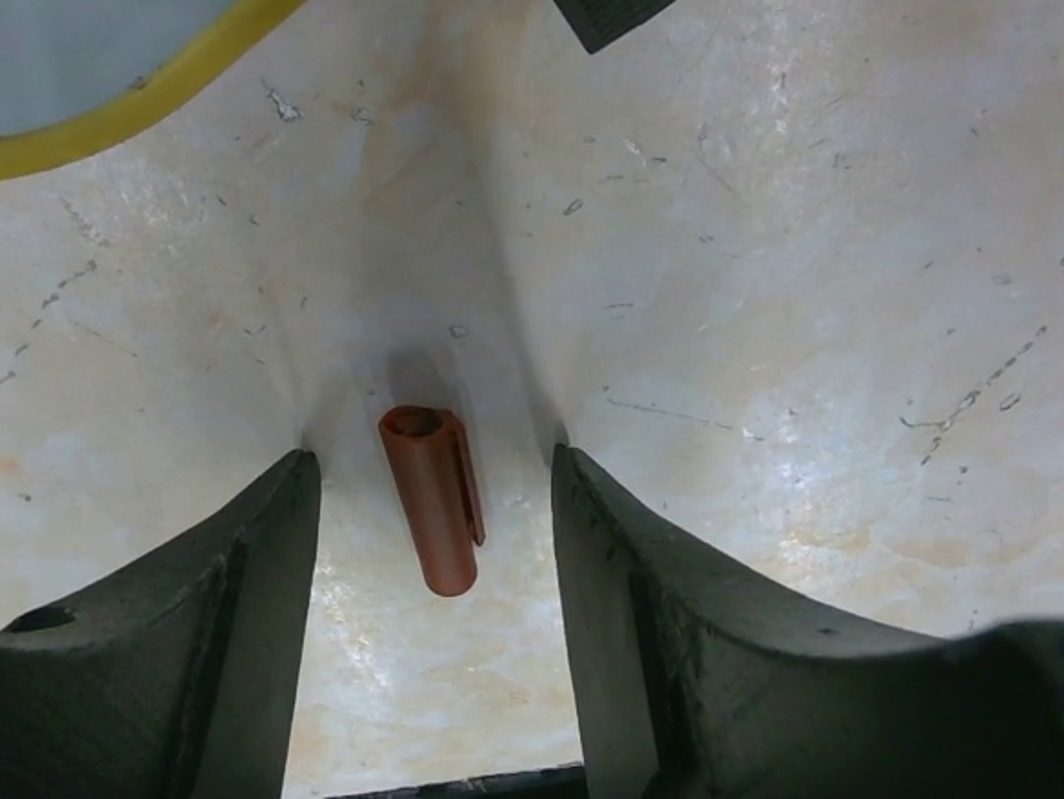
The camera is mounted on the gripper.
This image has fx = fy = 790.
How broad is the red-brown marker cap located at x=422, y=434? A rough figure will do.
14 mm
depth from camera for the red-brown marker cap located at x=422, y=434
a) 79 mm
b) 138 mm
b
